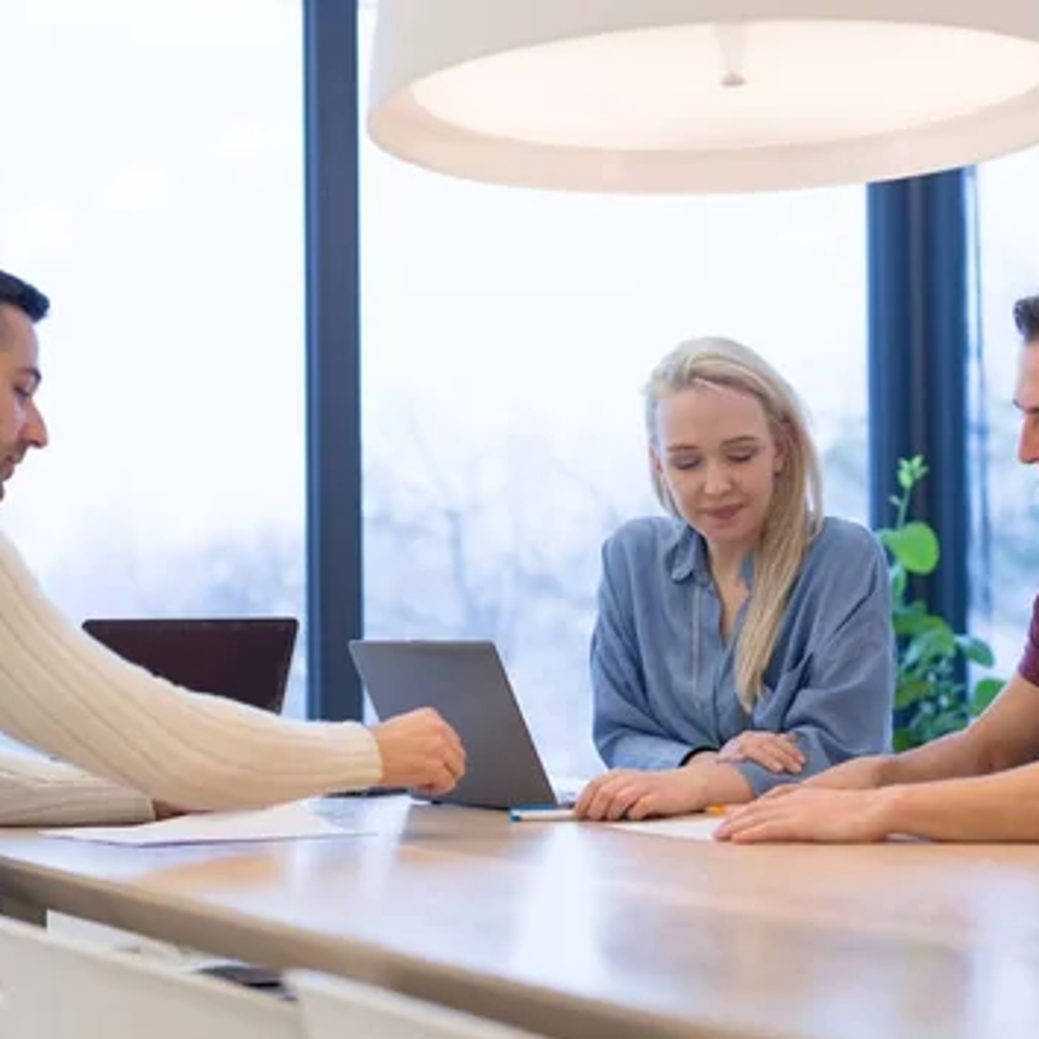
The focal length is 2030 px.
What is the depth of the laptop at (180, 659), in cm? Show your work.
Edge pixels: (83, 630), (299, 630)
Real size ≈ 28.9 cm
Size in pixels = 299 - 83 = 216 px
Depth = focal length × real size / size in pixels = 2030 × 28.9 / 216 = 271.6 cm
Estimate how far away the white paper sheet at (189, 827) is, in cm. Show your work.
Edge pixels: (63, 839), (353, 820)
Real size ≈ 32.2 cm
Size in pixels = √((353 - 63)² + (839 - 820)²) = 291 px
Depth = focal length × real size / size in pixels = 2030 × 32.2 / 291 = 224.6 cm
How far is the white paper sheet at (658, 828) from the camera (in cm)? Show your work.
Edge pixels: (609, 827), (717, 827)
Real size ≈ 12.0 cm
Size in pixels = 717 - 609 = 108 px
Depth = focal length × real size / size in pixels = 2030 × 12.0 / 108 = 225.6 cm
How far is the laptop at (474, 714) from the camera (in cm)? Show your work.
Edge pixels: (349, 644), (569, 804)
Real size ≈ 33.8 cm
Size in pixels = √((569 - 349)² + (804 - 644)²) = 272 px
Depth = focal length × real size / size in pixels = 2030 × 33.8 / 272 = 252.3 cm
